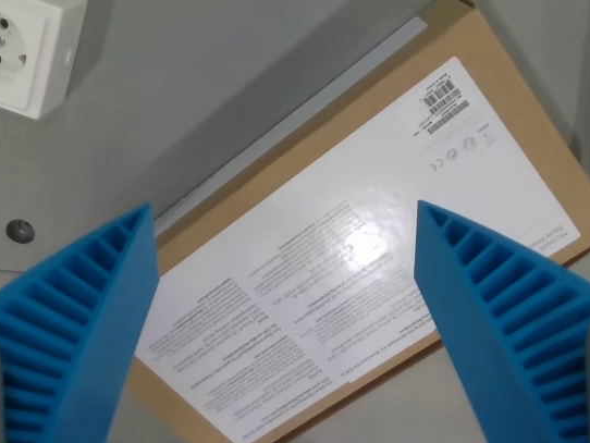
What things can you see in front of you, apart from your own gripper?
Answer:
A cardboard box with a printed label, a white power socket, a grey surface
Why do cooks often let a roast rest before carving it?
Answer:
Resting helps the meat hold on to its juices when it is cut.
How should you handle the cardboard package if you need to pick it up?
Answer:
Grip it gently by its edges so that you don't crush the cardboard.
Camera distance of the flat brown cardboard box at (525, 110) (centimetres)? Round it. Just the number.
Answer:
34
What is the distance between the camera and the white printed label at (367, 263) (centimetres)? Round it. Just the number.
Answer:
37
Give the depth of the spot at (488, 211) relative to the camera. Give it in centimetres. Round it. Just the number.
Answer:
36
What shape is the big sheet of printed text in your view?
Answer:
It is a long rectangle.
How far back from the lens is the spot at (478, 54) (centimetres)? Round it. Just the number.
Answer:
33
